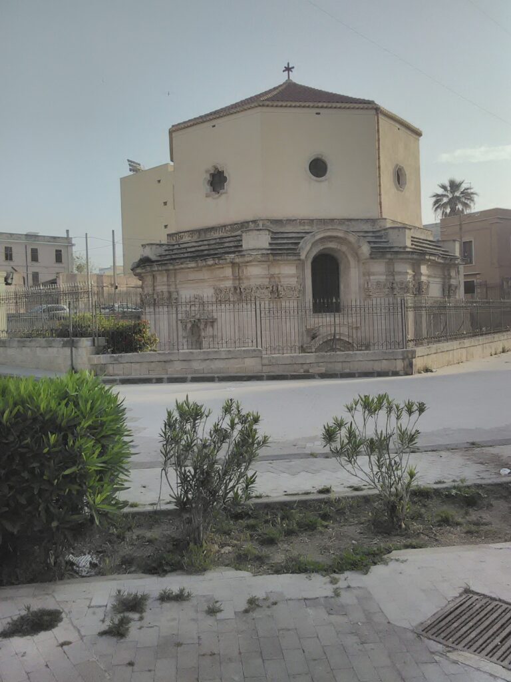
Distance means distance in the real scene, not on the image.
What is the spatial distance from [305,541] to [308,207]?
18.2 meters

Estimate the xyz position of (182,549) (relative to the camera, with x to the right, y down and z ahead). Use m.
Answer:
(-0.51, 1.46, 4.02)

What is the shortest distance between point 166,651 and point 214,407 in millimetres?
7423

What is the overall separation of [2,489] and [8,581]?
672 mm

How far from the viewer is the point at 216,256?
1980 centimetres

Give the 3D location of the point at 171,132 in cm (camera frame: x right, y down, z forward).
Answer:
(-350, -867, 2380)

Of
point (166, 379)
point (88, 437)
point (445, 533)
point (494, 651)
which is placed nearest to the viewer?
point (494, 651)

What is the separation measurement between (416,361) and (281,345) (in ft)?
13.4

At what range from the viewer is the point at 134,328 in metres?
15.6

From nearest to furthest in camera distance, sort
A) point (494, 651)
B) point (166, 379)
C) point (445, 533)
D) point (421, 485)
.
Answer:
point (494, 651) < point (445, 533) < point (421, 485) < point (166, 379)

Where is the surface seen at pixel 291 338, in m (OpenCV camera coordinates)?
(1.14, -0.07, 18.33)

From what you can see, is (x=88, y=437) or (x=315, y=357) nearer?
(x=88, y=437)

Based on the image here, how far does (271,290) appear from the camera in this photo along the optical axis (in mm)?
19297

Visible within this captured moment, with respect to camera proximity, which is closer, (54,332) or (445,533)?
(445,533)

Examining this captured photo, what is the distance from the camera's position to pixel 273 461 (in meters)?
6.53

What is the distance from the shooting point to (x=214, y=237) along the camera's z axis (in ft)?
70.7

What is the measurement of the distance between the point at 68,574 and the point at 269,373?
10908 millimetres

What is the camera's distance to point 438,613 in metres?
3.22

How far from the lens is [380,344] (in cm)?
1795

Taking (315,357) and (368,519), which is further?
(315,357)

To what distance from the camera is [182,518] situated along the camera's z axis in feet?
13.5

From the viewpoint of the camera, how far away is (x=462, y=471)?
19.2 ft

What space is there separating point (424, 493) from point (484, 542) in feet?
3.22
